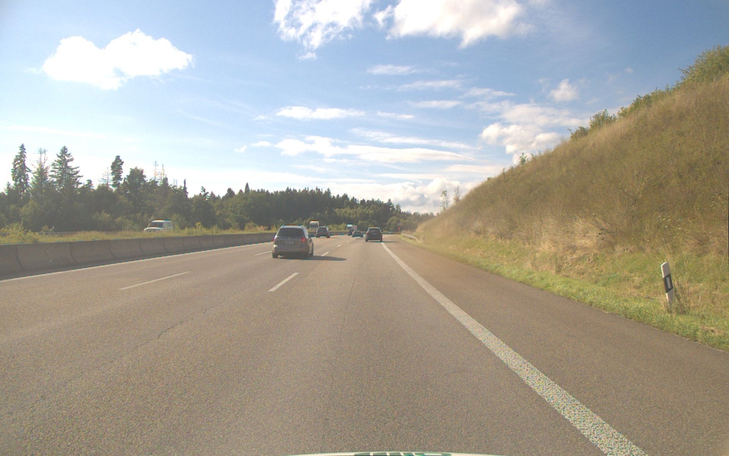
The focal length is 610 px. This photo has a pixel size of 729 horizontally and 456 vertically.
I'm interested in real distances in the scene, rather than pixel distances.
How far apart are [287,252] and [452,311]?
17.2 m

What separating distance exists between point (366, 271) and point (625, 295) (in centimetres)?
975

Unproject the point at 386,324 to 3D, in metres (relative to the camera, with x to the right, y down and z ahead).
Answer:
(0.26, 1.53, 9.82)

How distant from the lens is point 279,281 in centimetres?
1739

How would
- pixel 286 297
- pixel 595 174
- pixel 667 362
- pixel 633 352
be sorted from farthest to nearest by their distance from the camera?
pixel 595 174, pixel 286 297, pixel 633 352, pixel 667 362

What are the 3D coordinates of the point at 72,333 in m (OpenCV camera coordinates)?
(-4.20, 1.46, 8.65)

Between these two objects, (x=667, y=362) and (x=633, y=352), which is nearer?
(x=667, y=362)

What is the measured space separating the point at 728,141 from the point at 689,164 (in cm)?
205

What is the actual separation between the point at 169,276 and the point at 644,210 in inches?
612

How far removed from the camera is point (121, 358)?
278 inches

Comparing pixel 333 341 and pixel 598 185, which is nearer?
pixel 333 341

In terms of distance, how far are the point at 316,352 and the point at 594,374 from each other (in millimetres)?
3203

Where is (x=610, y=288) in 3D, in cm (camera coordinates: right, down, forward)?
(572, 145, 1462)

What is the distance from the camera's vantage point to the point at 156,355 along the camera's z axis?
7.30m

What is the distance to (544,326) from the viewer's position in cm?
969

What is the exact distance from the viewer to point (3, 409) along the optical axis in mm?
5205

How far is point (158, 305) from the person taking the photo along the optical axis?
11.7 meters

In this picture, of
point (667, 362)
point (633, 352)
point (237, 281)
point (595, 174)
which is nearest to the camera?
point (667, 362)

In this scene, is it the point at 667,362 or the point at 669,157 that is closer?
the point at 667,362

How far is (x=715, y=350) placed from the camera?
7.93m

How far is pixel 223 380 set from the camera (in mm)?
6072

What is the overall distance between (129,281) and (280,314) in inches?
298

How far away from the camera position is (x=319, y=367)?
6.71 metres
